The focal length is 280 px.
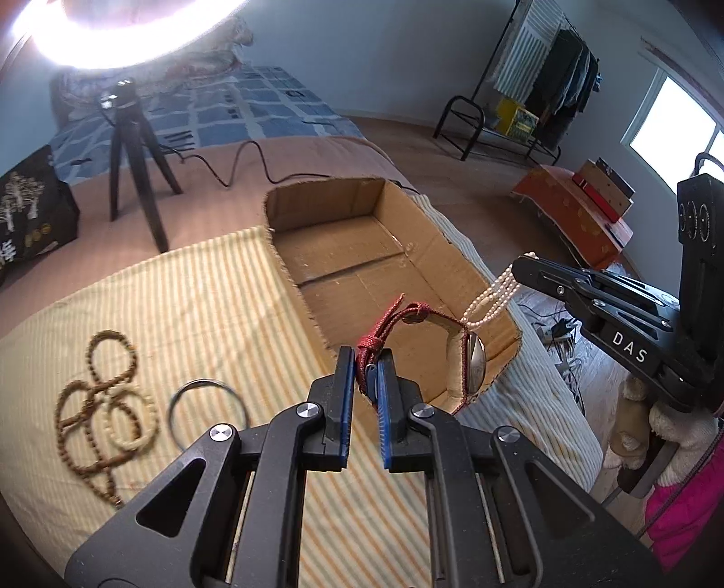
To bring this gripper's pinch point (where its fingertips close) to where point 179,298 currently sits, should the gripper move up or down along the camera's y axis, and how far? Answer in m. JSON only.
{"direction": "up", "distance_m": 0.022}

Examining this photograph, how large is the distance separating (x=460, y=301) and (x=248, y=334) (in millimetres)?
224

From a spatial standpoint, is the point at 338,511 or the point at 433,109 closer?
the point at 338,511

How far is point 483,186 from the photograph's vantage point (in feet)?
4.709

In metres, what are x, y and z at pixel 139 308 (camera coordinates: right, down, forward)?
(-0.222, 0.023, 0.212)

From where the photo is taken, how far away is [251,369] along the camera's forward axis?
0.217 metres

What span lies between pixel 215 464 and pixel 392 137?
5.780 ft

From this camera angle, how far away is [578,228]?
3.724 ft

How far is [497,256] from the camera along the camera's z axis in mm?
1030

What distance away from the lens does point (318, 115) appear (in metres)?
0.652

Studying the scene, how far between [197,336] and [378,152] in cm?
51.9

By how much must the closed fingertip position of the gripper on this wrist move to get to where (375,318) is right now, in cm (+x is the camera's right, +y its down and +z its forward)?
(1.3, -0.1, 15.0)

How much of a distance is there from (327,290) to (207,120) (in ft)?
1.905

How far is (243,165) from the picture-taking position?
1.308 ft

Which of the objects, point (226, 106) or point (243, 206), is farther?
point (226, 106)

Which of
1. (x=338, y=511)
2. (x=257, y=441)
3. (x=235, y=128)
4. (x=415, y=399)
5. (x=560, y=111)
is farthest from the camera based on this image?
(x=560, y=111)

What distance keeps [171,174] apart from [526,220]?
1600mm

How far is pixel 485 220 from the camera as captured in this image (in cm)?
118.2

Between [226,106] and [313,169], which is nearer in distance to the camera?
[313,169]

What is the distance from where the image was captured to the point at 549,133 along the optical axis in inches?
67.25

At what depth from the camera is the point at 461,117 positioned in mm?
1527

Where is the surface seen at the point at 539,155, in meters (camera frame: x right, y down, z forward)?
(1.983, -1.455, 2.426)

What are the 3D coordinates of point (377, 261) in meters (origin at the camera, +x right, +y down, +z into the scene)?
(0.017, -0.029, 0.328)

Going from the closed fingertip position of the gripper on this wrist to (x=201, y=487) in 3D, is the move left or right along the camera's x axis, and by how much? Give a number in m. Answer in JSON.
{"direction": "left", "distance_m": 0.034}

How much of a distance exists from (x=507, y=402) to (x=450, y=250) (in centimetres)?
18.4

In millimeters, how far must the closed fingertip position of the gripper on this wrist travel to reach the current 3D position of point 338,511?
147

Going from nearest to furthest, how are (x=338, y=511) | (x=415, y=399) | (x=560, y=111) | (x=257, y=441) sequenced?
(x=257, y=441) < (x=415, y=399) < (x=338, y=511) < (x=560, y=111)
